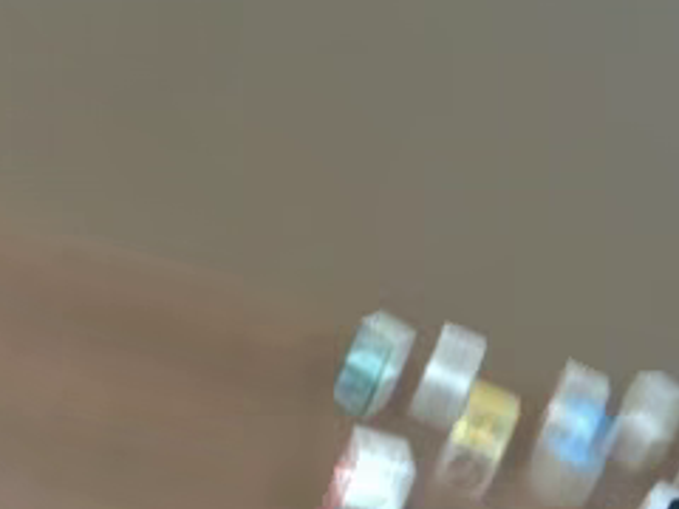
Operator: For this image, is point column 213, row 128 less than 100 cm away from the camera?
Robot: yes
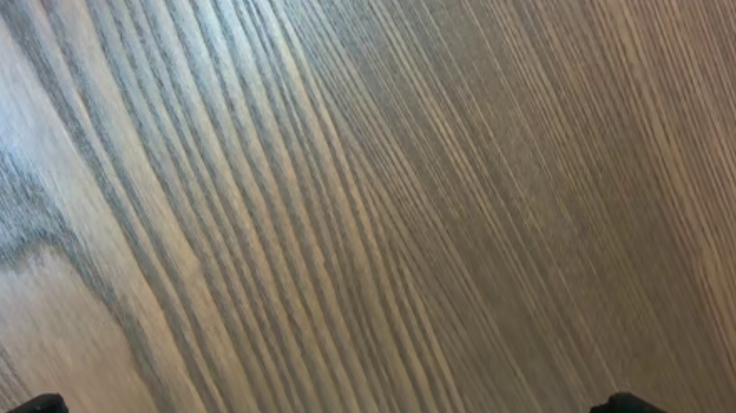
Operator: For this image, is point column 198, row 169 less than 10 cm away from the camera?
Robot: no
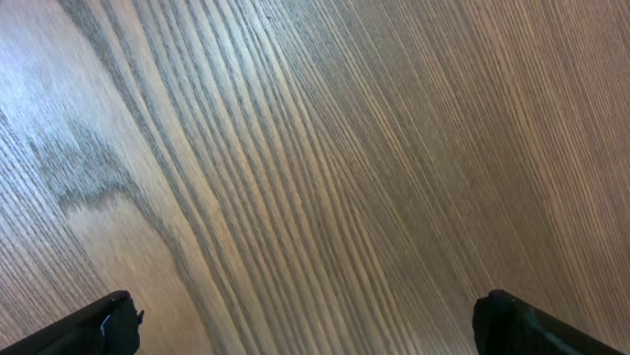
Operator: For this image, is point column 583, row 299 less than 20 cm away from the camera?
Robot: no
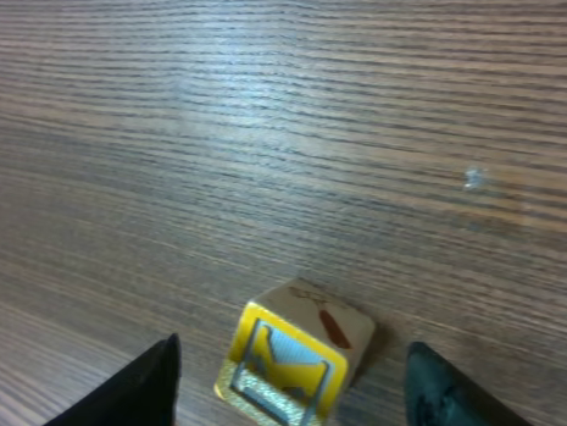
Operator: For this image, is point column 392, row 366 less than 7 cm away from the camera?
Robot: no
